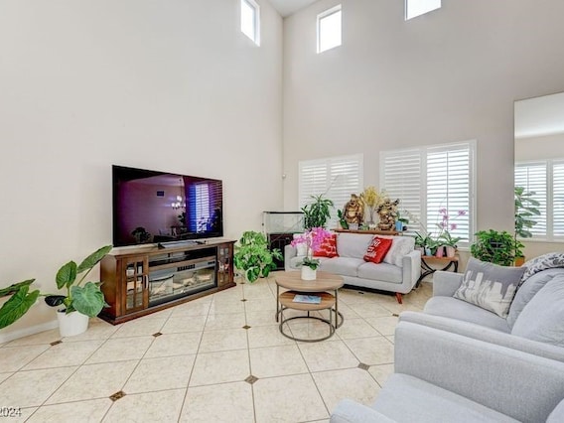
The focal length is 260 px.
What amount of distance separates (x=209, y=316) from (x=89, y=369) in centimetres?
121

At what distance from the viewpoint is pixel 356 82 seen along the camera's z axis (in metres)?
5.07

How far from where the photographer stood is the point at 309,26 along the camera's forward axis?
5.70 m

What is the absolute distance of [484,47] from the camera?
3951mm

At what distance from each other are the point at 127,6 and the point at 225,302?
398cm

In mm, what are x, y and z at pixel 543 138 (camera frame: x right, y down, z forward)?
(3524, -983, 3527)

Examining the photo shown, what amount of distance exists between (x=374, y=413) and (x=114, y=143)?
11.9 ft

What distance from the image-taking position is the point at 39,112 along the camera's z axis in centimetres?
265

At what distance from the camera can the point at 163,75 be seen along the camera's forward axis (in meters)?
3.73

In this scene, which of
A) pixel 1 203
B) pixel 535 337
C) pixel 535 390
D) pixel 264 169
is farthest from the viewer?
pixel 264 169

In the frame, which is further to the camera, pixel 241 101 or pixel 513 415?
pixel 241 101

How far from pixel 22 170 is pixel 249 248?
9.41 feet

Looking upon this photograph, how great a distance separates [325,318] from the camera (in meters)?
2.98

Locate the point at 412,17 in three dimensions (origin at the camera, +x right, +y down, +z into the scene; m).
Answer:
(2.27, -3.37, 4.56)

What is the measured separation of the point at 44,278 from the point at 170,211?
1420 millimetres

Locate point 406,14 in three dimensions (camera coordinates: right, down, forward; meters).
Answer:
(2.20, -3.47, 4.63)

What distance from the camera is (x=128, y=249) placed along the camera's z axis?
3.23 m

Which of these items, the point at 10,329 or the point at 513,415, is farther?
the point at 10,329

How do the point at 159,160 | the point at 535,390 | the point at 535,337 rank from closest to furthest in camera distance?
1. the point at 535,390
2. the point at 535,337
3. the point at 159,160

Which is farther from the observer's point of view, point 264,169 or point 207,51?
point 264,169

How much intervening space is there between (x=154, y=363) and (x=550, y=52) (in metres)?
5.90

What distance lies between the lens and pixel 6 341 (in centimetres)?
246

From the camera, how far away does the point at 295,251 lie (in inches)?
174
